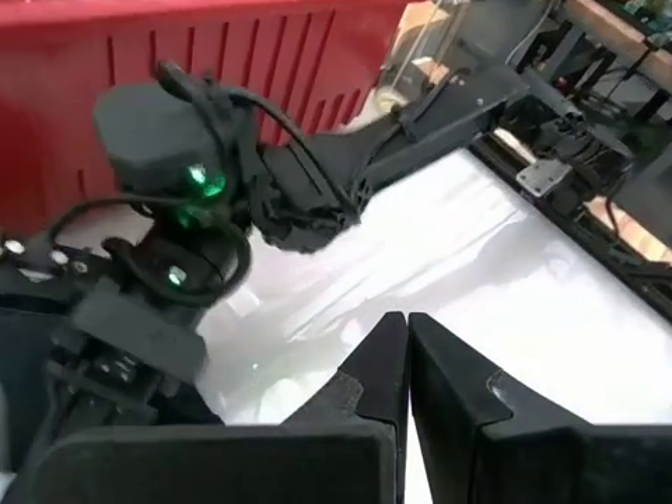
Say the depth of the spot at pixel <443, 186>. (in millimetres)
665
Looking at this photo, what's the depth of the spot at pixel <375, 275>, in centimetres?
52.2
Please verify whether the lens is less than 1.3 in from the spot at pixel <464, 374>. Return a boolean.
False
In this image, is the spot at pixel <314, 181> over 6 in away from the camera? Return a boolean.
True
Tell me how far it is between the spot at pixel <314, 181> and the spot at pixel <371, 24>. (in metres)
0.234
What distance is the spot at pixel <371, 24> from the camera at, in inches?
17.4
